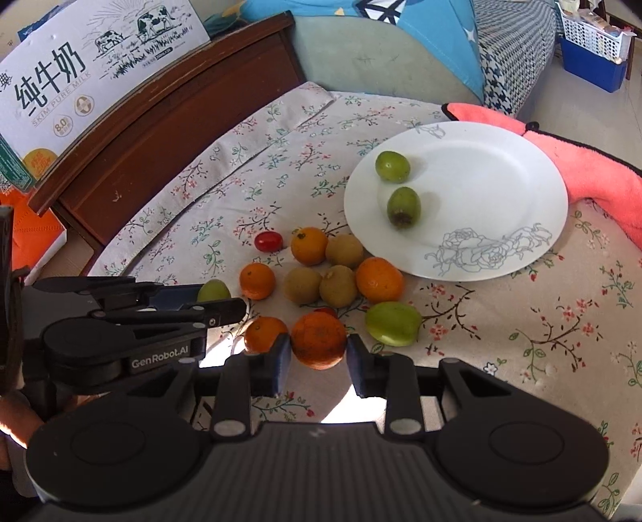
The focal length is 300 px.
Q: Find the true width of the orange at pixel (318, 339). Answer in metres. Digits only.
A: 0.027
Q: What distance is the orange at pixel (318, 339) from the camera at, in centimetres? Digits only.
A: 13.3
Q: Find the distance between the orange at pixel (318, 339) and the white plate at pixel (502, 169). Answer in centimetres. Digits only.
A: 23.5
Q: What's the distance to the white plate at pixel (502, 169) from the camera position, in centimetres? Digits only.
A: 23.0
